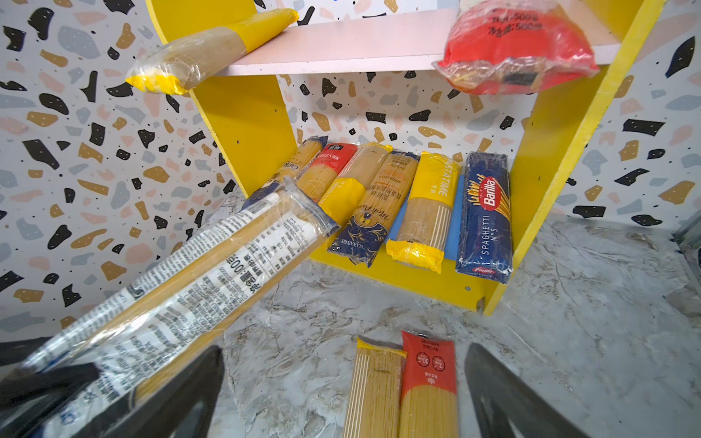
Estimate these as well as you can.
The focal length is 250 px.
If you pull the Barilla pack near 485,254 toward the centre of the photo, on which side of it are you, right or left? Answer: left
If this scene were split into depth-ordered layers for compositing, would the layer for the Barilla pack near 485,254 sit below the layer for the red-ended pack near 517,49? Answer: yes
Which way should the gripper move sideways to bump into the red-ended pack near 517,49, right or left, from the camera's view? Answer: right
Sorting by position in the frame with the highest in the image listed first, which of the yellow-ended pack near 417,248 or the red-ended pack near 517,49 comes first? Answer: the red-ended pack
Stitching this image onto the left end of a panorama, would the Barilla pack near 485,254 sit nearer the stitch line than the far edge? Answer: yes
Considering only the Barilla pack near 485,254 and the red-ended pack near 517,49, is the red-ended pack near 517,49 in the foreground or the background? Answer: the foreground
